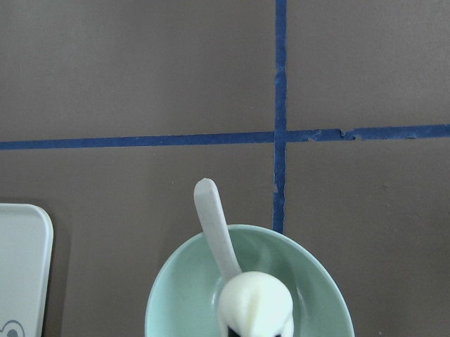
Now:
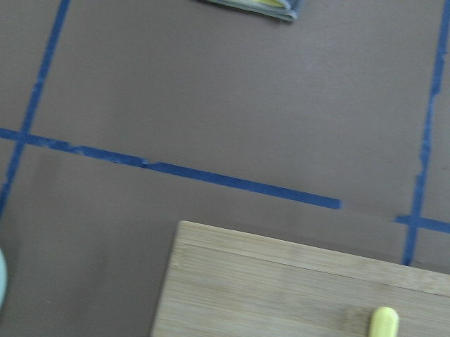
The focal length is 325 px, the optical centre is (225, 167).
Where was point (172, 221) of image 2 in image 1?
out of view
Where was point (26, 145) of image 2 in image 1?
[289, 144]
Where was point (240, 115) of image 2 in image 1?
out of view
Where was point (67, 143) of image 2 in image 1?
[339, 129]
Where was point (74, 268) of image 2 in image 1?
[400, 284]
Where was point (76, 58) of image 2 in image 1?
[319, 31]
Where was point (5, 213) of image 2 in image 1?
[288, 227]
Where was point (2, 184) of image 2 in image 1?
[274, 194]
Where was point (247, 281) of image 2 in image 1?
out of view
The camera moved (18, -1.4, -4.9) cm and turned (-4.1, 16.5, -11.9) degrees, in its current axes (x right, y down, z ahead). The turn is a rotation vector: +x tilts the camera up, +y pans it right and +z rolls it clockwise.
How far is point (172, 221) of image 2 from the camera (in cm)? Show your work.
Match in image 1: out of view, so can't triangulate
Depth: about 31.6 cm
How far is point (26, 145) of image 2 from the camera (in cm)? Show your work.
Match in image 1: (289, 144)
Lens distortion: small
With the camera's turn undone = (289, 144) rotated by (4.1, -16.5, 11.9) degrees = (201, 125)
Shift in x = 201 - 26 = 175 px
Pixels from centre = 201 - 225 = -24 px
Depth = (focal length * move right - pixels from centre * move ahead) / shift = (325 * 18 - (-24) * (-4.9)) / 175 = (5850 - 117.6) / 175 = 5732.4 / 175 = 32.8 cm
